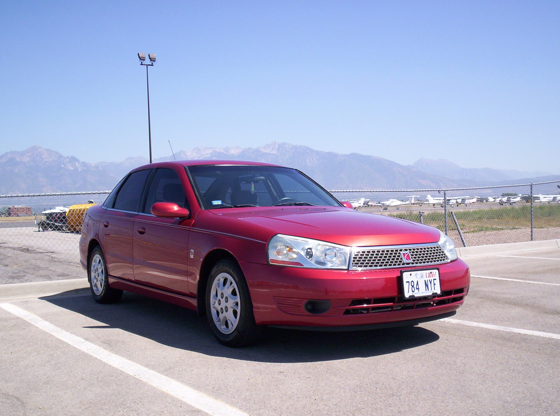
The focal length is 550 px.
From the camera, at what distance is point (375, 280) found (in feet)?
12.9

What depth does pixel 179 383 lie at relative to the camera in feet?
11.6

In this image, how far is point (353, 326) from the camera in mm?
3982

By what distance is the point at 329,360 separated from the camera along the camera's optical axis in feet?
13.2

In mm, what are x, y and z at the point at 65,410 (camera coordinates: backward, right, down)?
(-3116, -1228, 1156)

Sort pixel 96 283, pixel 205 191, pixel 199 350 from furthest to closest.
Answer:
1. pixel 96 283
2. pixel 205 191
3. pixel 199 350

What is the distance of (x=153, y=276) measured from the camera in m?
5.42

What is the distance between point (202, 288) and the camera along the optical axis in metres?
4.73

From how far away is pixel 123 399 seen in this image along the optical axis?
3260 millimetres

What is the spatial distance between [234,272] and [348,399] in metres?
1.47

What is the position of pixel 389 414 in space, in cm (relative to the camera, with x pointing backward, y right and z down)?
(-294, 59, 111)

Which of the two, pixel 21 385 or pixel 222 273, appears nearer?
pixel 21 385

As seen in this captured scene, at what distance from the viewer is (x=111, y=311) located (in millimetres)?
6207

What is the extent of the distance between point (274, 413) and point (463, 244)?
31.7ft

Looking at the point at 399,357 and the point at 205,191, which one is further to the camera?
the point at 205,191

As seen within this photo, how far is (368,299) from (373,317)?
0.14 metres

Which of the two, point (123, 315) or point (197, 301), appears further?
point (123, 315)

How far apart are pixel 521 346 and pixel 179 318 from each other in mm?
3298

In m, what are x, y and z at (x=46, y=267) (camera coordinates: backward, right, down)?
(-12.21, -5.23, 1.33)

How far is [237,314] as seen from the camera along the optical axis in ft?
14.2

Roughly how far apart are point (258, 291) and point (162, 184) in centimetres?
213

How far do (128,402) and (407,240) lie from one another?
2.35 m

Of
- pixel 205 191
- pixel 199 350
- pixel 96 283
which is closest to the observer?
pixel 199 350
